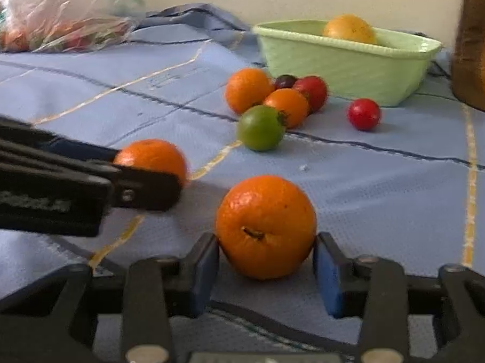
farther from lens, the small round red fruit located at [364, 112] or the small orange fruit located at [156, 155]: the small round red fruit
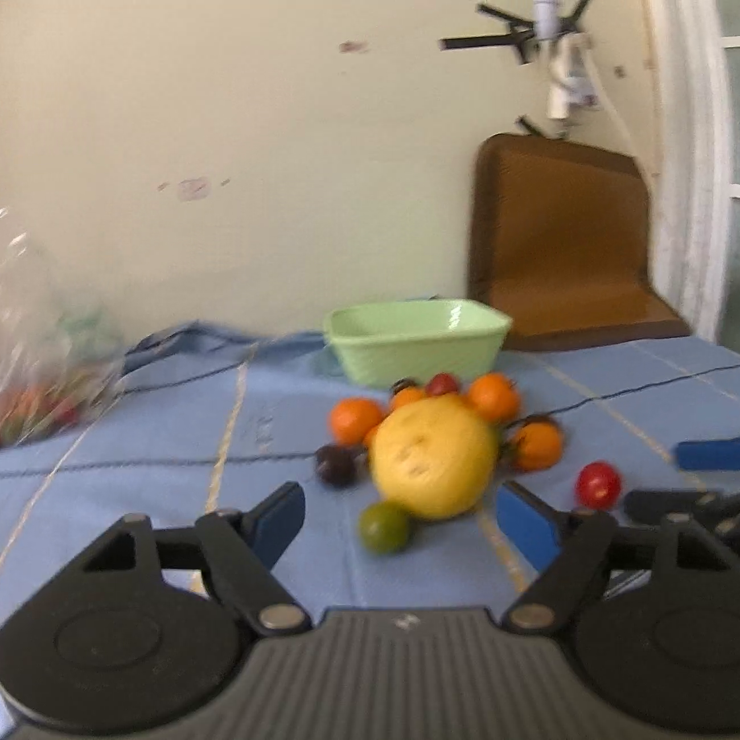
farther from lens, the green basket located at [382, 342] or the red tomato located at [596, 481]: the green basket
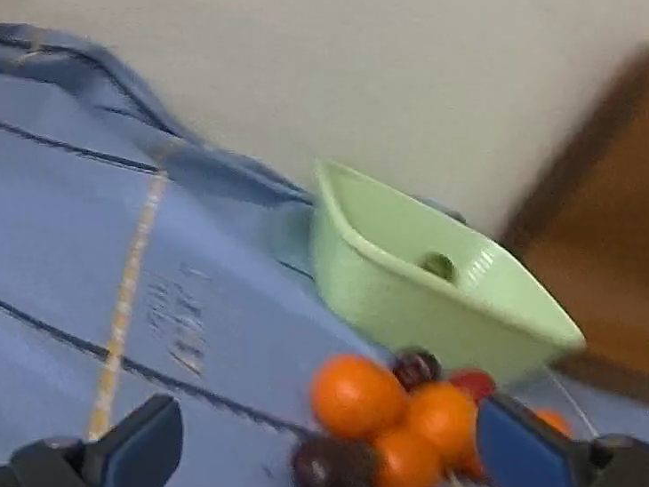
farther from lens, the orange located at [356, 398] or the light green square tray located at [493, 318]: the light green square tray
